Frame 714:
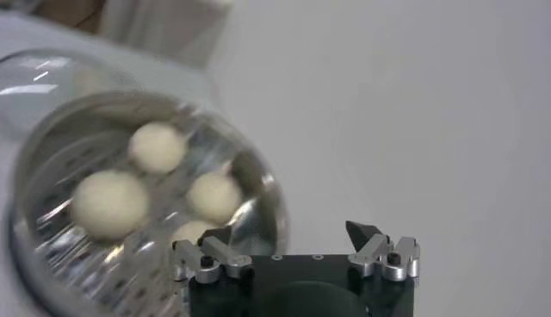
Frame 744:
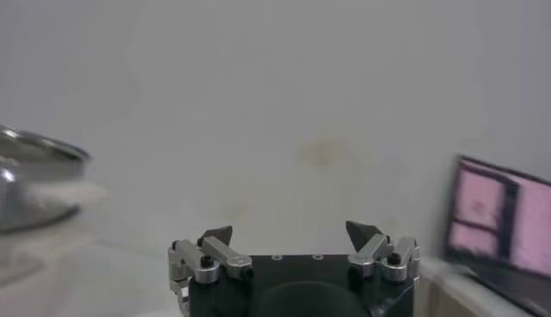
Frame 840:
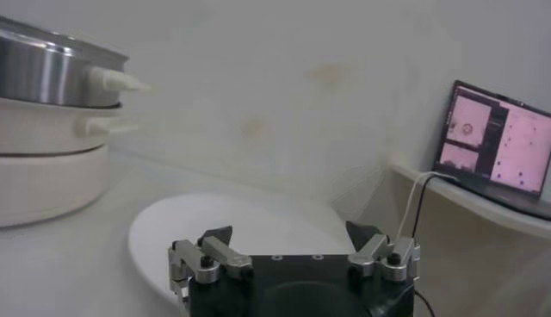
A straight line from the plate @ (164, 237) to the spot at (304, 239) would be 23.0 cm long.
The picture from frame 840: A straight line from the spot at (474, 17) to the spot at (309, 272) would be 88.7 cm long.
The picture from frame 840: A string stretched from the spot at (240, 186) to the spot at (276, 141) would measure 14.7 cm.
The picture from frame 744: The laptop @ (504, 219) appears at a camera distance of 69.7 cm.
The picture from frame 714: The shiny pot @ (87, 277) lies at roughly 28.2 cm from the camera.
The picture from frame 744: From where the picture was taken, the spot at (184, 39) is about 63.7 cm away.
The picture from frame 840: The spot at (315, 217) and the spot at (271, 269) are 50.9 cm apart.
